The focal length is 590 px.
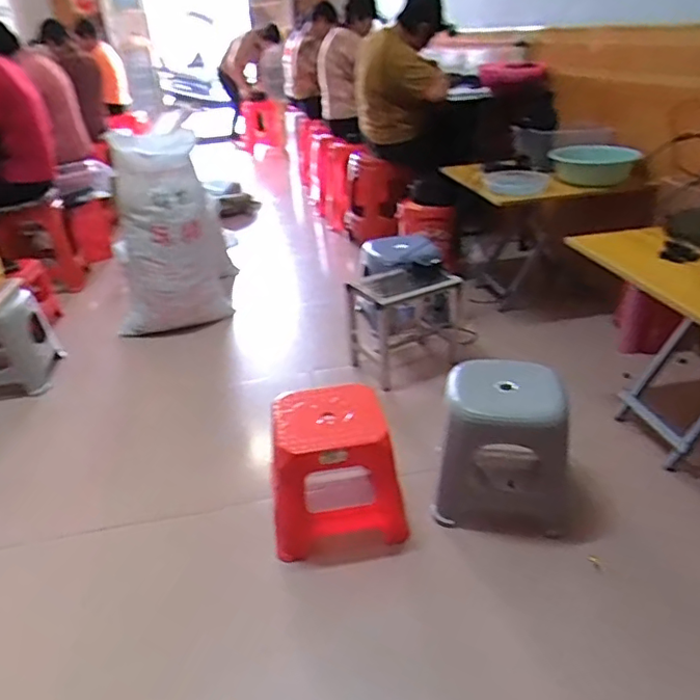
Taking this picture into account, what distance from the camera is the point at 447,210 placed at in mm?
2169

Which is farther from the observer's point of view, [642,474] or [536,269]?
[536,269]

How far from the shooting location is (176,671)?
99.8cm

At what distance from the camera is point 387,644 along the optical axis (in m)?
1.039

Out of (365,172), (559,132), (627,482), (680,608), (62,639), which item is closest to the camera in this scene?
(62,639)

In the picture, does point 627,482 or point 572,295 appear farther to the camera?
point 572,295

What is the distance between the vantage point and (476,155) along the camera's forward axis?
223.2 centimetres

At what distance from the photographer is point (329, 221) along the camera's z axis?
9.110ft

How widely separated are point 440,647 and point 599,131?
1496 mm

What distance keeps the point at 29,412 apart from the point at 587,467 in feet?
5.605

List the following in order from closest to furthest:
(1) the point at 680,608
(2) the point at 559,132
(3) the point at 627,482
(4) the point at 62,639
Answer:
(4) the point at 62,639 < (1) the point at 680,608 < (3) the point at 627,482 < (2) the point at 559,132

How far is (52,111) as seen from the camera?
243.1 cm

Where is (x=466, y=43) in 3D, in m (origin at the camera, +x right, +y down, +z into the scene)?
(0.442, -1.161, 2.247)

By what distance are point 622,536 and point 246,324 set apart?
163.1 cm

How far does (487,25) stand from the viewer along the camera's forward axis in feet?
7.841

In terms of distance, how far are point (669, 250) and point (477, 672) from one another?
95.0 centimetres

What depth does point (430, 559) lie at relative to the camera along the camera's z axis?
3.749 feet

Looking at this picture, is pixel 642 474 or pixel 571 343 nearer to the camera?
pixel 642 474

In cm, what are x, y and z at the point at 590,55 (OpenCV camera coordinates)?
(73.3, -89.7, 181.0)

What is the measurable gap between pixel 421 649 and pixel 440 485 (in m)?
0.346

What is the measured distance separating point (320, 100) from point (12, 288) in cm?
162.7

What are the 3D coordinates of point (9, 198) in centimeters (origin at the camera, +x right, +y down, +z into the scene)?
(-125.9, -55.9, 219.8)

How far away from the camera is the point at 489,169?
192.8cm
